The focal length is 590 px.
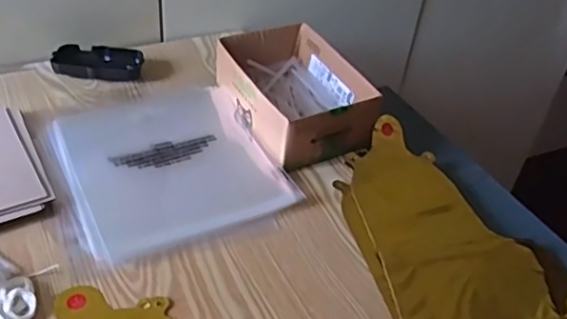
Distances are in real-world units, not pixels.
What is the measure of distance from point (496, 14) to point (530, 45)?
5.88 inches

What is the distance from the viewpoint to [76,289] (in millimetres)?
507

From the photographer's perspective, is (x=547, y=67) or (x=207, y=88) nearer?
(x=207, y=88)

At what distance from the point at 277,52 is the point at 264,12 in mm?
171

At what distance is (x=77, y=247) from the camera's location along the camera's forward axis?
0.542 meters

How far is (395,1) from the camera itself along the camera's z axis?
3.273 feet

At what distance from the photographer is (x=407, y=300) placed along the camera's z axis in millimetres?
531

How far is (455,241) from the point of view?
0.590 m

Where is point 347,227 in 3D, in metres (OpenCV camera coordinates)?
(0.064, 0.067, 0.594)

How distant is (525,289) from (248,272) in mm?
256

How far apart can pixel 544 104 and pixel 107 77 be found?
1323mm

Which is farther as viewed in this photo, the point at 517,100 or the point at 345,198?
the point at 517,100

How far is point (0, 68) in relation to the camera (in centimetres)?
76.0

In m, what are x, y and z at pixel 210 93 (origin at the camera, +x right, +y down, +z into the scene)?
(-0.095, -0.086, 0.764)

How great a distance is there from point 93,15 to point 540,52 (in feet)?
4.112

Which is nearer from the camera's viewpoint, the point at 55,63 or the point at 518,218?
the point at 518,218

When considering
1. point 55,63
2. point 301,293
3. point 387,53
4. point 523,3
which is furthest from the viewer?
point 523,3

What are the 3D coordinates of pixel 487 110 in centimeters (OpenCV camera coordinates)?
(56.1, -13.4, 163.3)

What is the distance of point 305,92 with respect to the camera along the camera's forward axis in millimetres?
731

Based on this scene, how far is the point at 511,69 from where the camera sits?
1.593 meters

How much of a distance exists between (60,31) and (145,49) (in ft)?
0.375

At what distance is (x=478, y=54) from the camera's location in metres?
1.561

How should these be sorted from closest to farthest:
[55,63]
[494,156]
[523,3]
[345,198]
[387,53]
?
[345,198] < [55,63] < [387,53] < [523,3] < [494,156]
